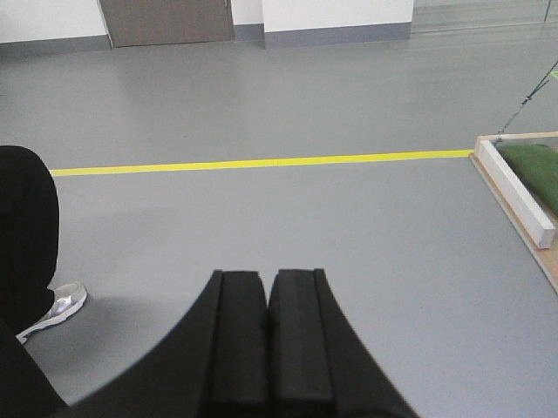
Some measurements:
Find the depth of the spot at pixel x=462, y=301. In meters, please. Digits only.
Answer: 1.13
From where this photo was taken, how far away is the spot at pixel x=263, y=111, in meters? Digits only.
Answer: 2.14
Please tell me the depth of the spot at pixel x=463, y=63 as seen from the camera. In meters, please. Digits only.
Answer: 2.41
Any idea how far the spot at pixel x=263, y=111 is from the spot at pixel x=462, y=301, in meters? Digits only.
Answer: 1.33
